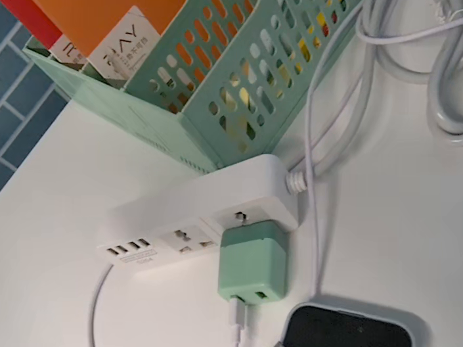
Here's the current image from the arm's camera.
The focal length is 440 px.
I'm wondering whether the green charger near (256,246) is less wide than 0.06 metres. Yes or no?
Yes.
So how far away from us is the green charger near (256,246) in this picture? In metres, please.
0.284 metres.
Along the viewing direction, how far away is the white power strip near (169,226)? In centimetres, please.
31.5 centimetres.
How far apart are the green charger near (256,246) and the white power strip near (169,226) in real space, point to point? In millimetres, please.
66 millimetres.
